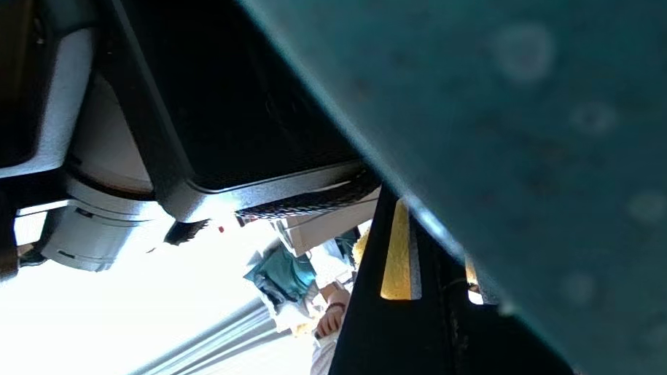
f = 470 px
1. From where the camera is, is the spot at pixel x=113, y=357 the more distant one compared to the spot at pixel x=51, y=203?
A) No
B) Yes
B
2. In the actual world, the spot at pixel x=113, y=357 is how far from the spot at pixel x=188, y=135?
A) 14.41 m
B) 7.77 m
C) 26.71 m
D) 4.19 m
D
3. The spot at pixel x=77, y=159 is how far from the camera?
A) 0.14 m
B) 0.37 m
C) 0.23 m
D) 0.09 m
A
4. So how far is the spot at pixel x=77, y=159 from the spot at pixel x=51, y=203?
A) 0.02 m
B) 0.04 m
A
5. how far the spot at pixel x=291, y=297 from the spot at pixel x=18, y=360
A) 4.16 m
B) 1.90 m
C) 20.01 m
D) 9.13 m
B
